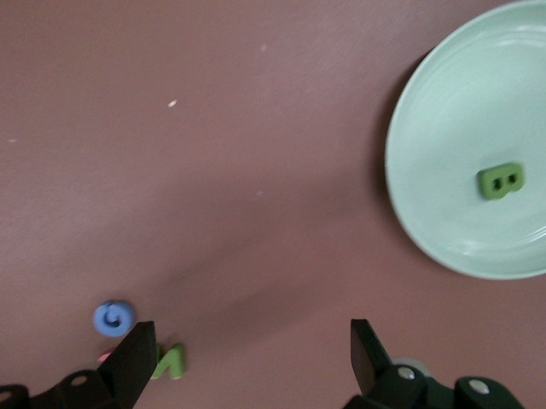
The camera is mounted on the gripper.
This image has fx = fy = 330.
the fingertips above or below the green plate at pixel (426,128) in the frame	below
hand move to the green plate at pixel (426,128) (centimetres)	12.9 to the right / 10.9 up / 10.2 forward
